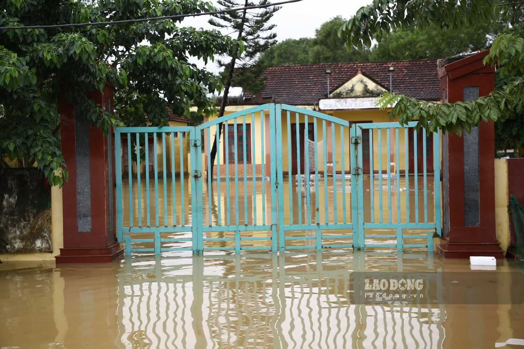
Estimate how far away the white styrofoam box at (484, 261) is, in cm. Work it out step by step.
Edges: (469, 260), (496, 261)
Physical span ≈ 32.9 cm
Apparent span = sqrt((496 - 469)^2 + (261 - 260)^2) = 27 px
Focal length ≈ 620 px
Distance = focal length * physical span / apparent span = 620 * 32.9 / 27 = 755.5 cm
